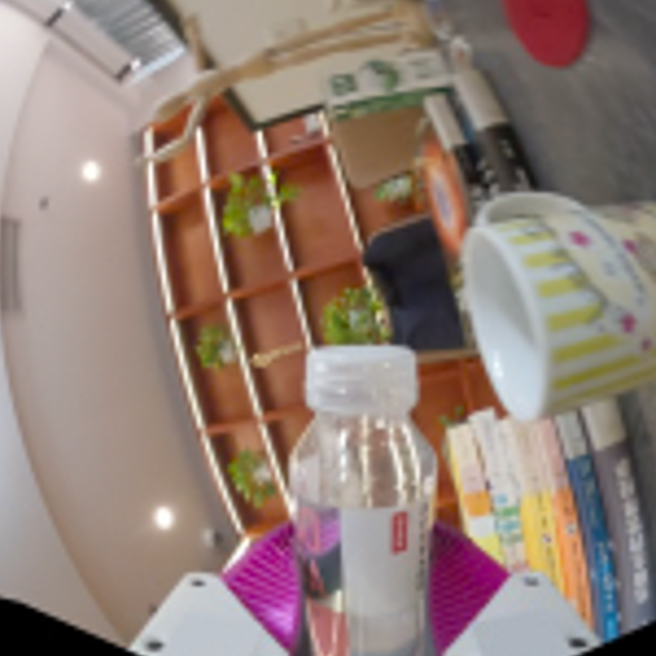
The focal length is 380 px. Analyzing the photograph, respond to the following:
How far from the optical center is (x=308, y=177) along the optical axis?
245.7cm

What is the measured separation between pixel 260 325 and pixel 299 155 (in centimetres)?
115.9

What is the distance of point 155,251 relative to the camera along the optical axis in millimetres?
2456

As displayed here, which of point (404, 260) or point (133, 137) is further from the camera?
point (133, 137)

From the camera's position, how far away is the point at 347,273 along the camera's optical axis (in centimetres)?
241.0

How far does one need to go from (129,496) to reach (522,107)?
2.297 metres

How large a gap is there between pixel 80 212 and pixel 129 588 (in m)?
2.247

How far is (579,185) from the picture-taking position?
0.578 feet

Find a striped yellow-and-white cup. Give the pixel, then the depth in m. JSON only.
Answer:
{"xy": [592, 299], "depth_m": 0.093}

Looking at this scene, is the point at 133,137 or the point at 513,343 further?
the point at 133,137

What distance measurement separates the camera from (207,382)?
8.341 ft

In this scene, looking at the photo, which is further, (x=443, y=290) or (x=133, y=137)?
(x=133, y=137)

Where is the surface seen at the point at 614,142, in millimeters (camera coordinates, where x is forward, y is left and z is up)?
(127, -134, 96)

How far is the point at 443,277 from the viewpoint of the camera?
0.883m

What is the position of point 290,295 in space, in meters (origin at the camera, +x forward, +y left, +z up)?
(2.475, 0.243, 0.216)

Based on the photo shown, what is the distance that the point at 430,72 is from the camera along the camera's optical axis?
1.012ft

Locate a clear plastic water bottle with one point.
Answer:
(369, 526)

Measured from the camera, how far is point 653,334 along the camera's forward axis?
0.298 ft

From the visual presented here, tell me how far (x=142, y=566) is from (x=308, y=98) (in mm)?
2383
